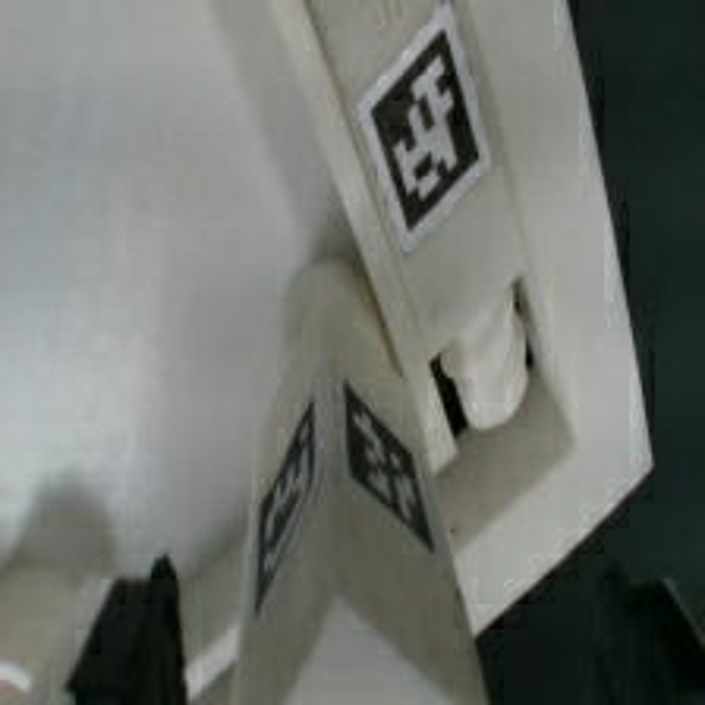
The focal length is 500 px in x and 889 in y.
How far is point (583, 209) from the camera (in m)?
0.13
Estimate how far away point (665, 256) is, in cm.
16.6
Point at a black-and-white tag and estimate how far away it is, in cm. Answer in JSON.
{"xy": [423, 124], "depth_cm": 11.8}
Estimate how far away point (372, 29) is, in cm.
11.2
